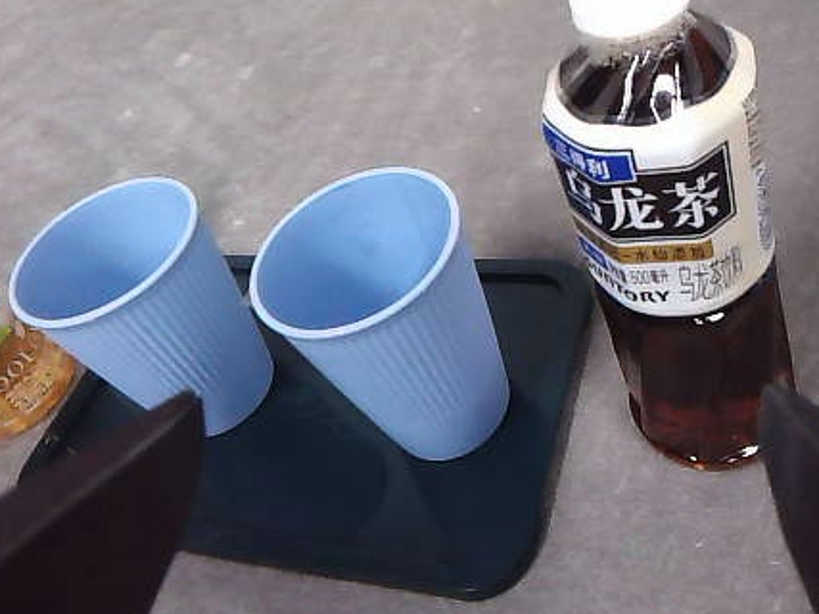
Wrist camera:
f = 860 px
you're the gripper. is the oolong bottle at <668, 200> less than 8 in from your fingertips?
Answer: yes
